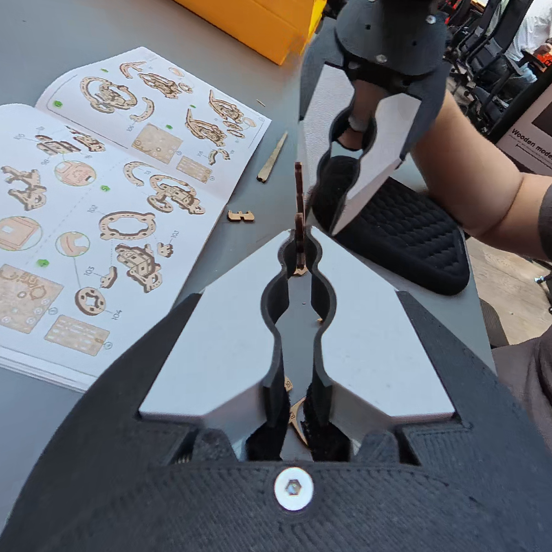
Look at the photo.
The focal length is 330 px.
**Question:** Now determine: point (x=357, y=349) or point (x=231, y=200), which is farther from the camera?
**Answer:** point (x=231, y=200)

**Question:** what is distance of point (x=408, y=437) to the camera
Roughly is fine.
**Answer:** 6 cm

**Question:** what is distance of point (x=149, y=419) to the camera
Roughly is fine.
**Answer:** 7 cm

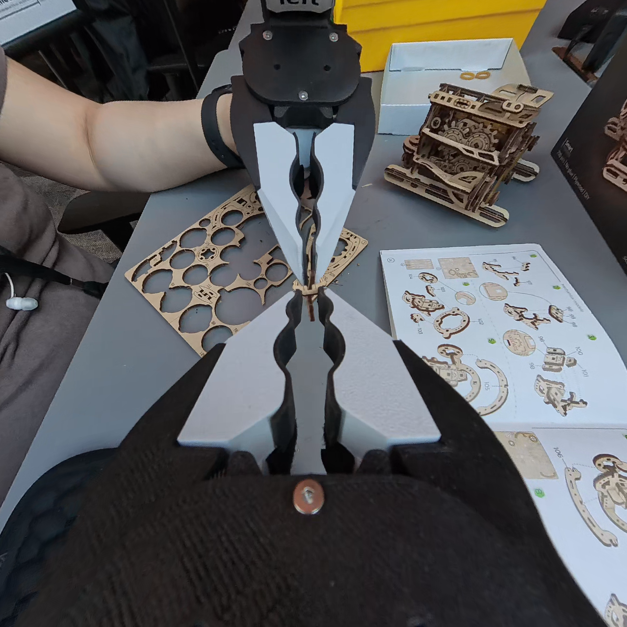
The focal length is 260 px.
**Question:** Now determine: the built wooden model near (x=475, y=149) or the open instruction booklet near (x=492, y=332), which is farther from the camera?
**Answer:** the built wooden model

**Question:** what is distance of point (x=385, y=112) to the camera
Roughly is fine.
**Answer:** 32 cm

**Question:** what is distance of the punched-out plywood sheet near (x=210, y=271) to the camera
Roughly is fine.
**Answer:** 25 cm

